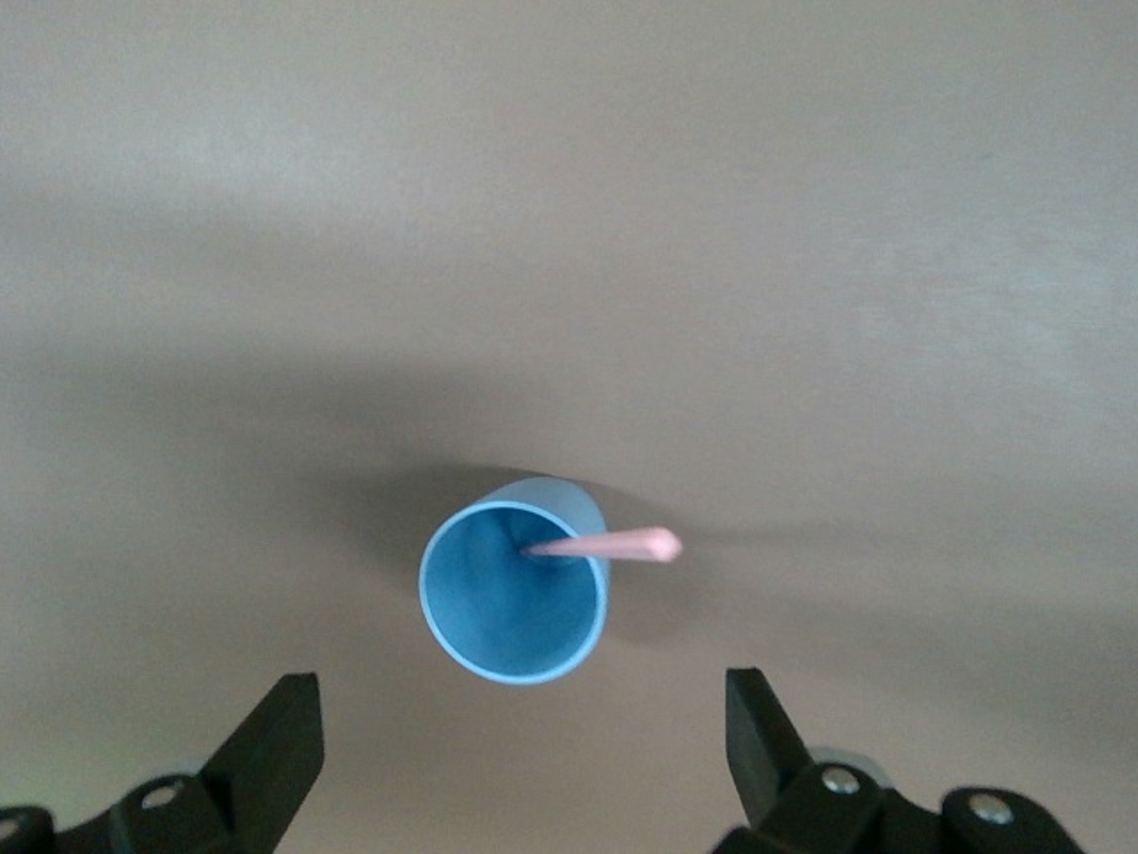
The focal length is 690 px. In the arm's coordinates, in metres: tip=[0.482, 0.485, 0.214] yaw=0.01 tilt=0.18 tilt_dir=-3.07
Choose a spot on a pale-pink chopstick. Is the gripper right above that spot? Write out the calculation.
Pale-pink chopstick: pixel (607, 547)
Spot straight below the gripper: (598, 535)
Offset right in the image ≈ 0.004 m
Offset up in the image ≈ -0.004 m
Image right, in the arm's axes = (cos(yaw), sin(yaw)) = (cos(0.01), sin(0.01)) = (1.000, 0.010)
Image up, in the arm's axes = (-sin(yaw), cos(yaw)) = (-0.010, 1.000)
Move = offset right × image right + offset up × image up = 0.004 × (1.000, 0.010) + (-0.004) × (-0.010, 1.000) = (0.004, -0.004) m
Target = tip + move = (0.482, 0.485) + (0.004, -0.004) = (0.486, 0.481) m
Length of the move = √(0.004² + (-0.004)²) = 0.006 m
Lined up (within 0.02 m)? 0.006 < 0.02, so yes
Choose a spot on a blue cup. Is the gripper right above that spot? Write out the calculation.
Blue cup: pixel (511, 596)
Spot straight below the gripper: (598, 535)
Offset right in the image ≈ -0.053 m
Offset up in the image ≈ -0.049 m
Image right, in the arm's axes = (cos(yaw), sin(yaw)) = (cos(0.01), sin(0.01)) = (1.000, 0.010)
Image up, in the arm's axes = (-sin(yaw), cos(yaw)) = (-0.010, 1.000)
Move = offset right × image right + offset up × image up = -0.053 × (1.000, 0.010) + (-0.049) × (-0.010, 1.000) = (-0.053, -0.050) m
Target = tip + move = (0.482, 0.485) + (-0.053, -0.050) = (0.429, 0.435) m
Length of the move = √((-0.053)² + (-0.050)²) = 0.073 m
Lined up (within 0.02 m)? 0.073 ≥ 0.02, so no
